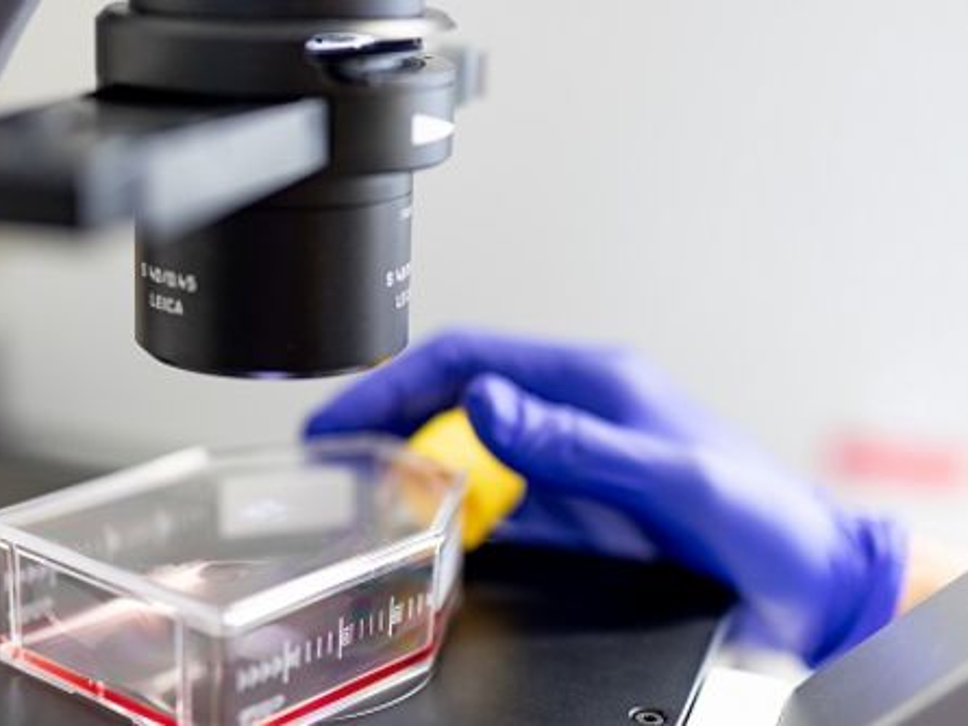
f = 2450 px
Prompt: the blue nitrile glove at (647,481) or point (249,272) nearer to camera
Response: point (249,272)

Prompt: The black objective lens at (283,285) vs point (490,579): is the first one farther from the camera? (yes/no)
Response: no

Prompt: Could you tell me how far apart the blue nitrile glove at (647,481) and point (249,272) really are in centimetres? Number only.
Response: 19.6

